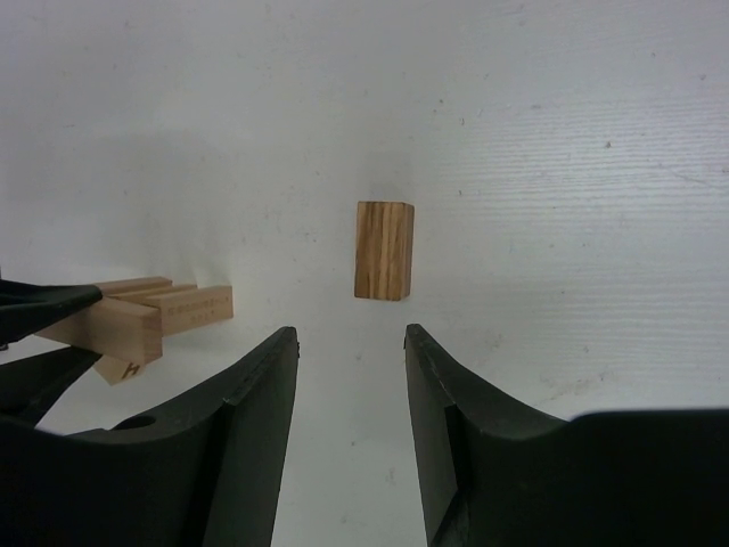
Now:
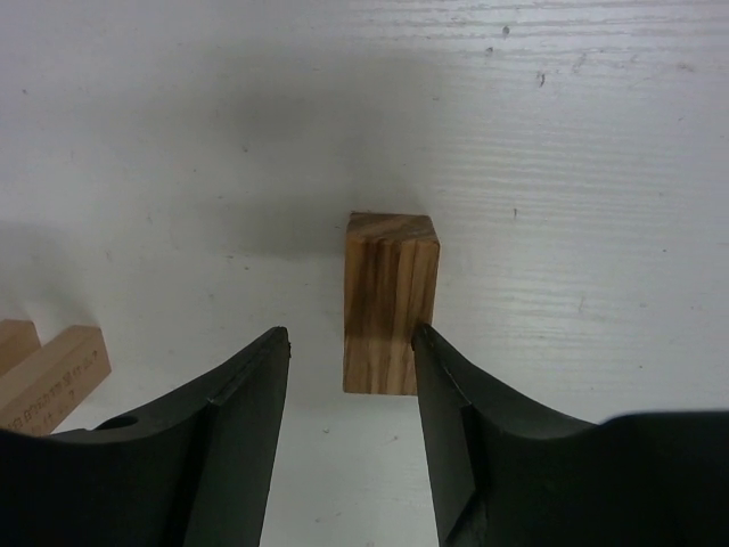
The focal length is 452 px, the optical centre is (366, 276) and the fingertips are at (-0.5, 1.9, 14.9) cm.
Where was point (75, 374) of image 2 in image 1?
[216, 302]
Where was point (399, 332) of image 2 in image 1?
[384, 255]
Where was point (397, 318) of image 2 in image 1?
[383, 246]
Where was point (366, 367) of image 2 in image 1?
[366, 278]
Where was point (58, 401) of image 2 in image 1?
[205, 312]
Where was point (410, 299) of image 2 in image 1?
[389, 234]
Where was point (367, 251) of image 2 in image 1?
[367, 207]
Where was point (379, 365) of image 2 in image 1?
[374, 276]
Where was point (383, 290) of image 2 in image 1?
[375, 229]
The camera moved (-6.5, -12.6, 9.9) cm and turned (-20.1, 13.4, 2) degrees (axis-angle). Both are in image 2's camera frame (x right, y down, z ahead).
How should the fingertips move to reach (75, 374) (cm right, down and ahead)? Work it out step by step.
In image 1: (216, 302)
Lens distortion: small
Without the rotation = (216, 302) rotated by (20.1, -13.4, -2) degrees = (73, 140)
Disparity in y = 140 − 374 = -234 px
Pixels from centre = 140 − 276 = -136 px
Depth = (focal length × move down − pixels from centre × move ahead) / disparity = (452 × (-12.6) − (-136) × 9.9) / (-234) = (-5695.2 − (-1346.4)) / (-234) = -4348.8 / (-234) = 18.6 cm
Right of the camera ≈ -12.2 cm
Down from the camera ≈ 4.1 cm
From the fingertips = (right, down, depth) − fingertips = (-12.2, 4.1, 18.6) − (-0.5, 1.9, 14.9) = (-11.7, 2.2, 3.7) cm
If I closed now, would that point be between the fingertips? no
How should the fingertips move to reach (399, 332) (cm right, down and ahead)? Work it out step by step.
In image 1: (384, 255)
Lens distortion: small
Without the rotation = (384, 255) rotated by (20.1, -13.4, -2) degrees = (269, 85)
Disparity in y = 85 − 332 = -247 px
Pixels from centre = 85 − 276 = -191 px
Depth = (focal length × move down − pixels from centre × move ahead) / disparity = (452 × (-12.6) − (-191) × 9.9) / (-247) = (-5695.2 − (-1890.9)) / (-247) = -3804.3 / (-247) = 15.4 cm
Right of the camera = (x − centre x) × depth / focal length = (399 − 366) × 15.4 / 452 = 1.1 cm
Down from the camera = (y − centre y) × depth / focal length = (332 − 276) × 15.4 / 452 = 1.9 cm
From the fingertips = (right, down, depth) − fingertips = (1.1, 1.9, 15.4) − (-0.5, 1.9, 14.9) = (1.6, 0.0, 0.5) cm
If I closed now, would that point be between the fingertips? yes
